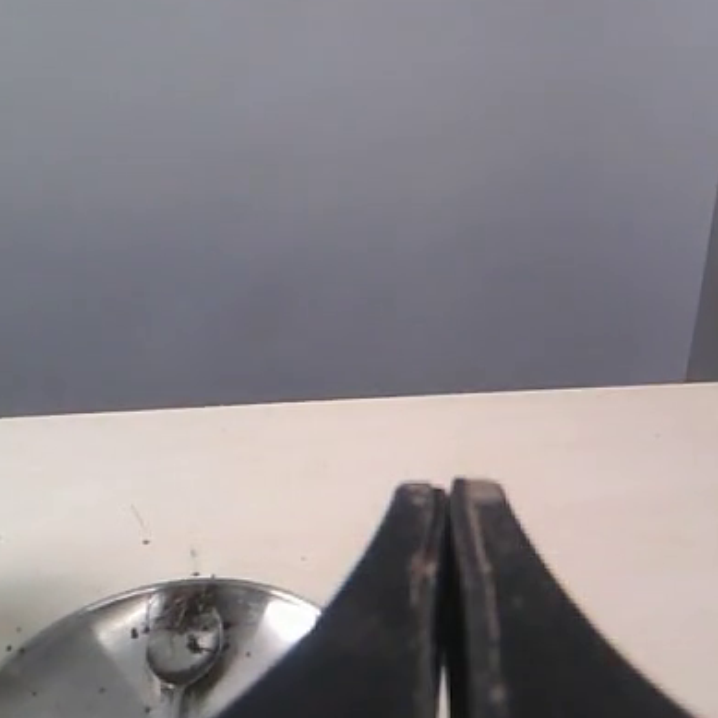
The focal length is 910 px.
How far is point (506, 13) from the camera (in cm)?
93.4
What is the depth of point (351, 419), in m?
0.72
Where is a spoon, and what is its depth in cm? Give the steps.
Pixel: (183, 650)
Edge pixels: (148, 666), (213, 666)
Apparent size = 213 − 148 = 65 px
True size ≈ 3.3 cm
Depth = focal length × true size / apparent size = 910 × 3.3 / 65 = 46.2 cm
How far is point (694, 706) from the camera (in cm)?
47.5
